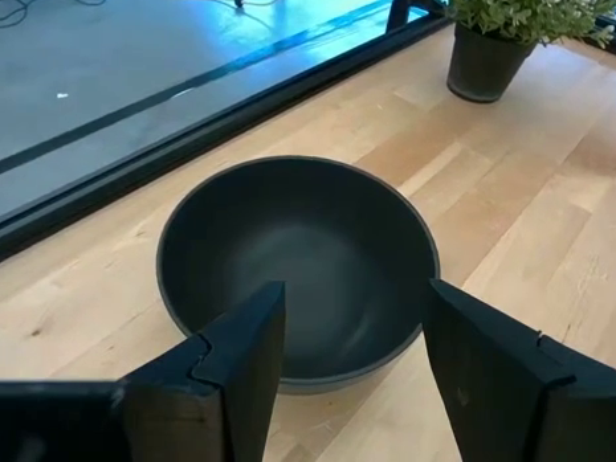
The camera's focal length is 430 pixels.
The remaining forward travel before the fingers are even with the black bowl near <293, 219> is 18.9 centimeters.
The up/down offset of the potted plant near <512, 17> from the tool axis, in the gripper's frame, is 10.1 centimeters up.
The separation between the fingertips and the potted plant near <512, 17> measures 37.3 centimeters.
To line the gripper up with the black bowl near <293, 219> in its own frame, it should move 2.7 centimeters left and 4.2 centimeters down.
